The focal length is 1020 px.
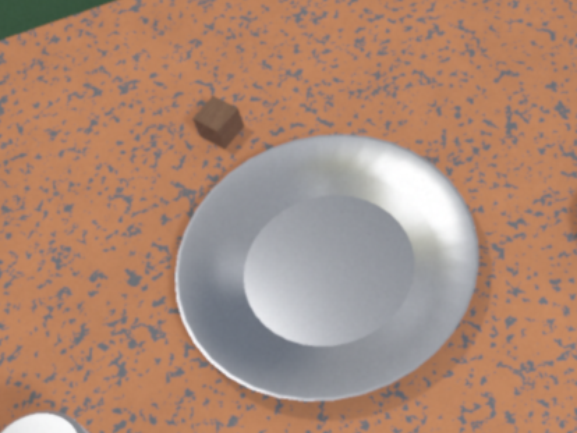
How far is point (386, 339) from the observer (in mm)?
750

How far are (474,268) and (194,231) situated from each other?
0.733 ft

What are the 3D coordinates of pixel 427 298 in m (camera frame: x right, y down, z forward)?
(0.104, 0.061, 0.760)

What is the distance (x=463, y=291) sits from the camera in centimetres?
74.8

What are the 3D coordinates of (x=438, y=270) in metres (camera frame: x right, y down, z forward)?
(0.113, 0.041, 0.770)

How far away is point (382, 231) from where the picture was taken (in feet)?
2.64

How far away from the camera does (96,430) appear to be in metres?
0.76

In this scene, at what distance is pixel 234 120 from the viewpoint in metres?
0.87

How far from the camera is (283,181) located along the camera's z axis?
839mm

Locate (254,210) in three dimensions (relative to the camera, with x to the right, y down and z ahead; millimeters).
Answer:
(-27, -4, 831)

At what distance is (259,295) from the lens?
0.79m

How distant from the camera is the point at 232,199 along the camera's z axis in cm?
83.3

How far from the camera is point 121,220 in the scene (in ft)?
2.82
